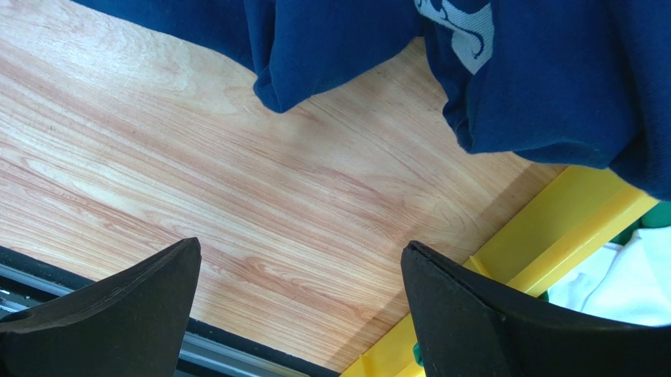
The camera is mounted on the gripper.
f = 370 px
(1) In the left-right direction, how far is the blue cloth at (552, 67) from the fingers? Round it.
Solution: About 7 cm to the right, I think.
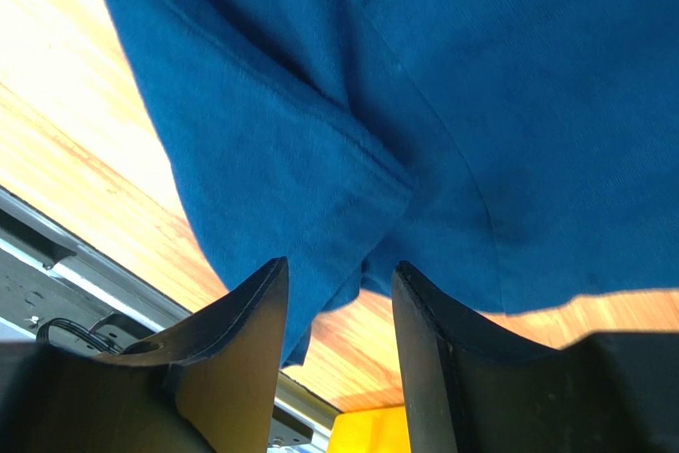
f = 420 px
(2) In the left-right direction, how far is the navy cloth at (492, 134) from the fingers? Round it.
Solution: About 5 cm to the right, I think.
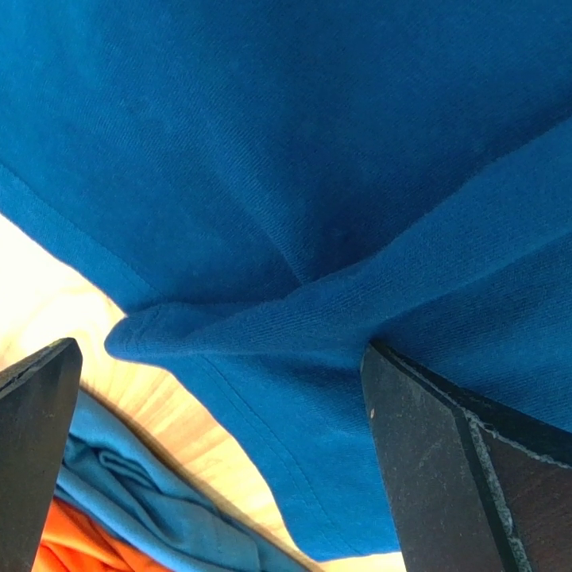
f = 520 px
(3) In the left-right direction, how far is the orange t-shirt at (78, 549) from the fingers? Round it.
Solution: About 7 cm to the left, I think.
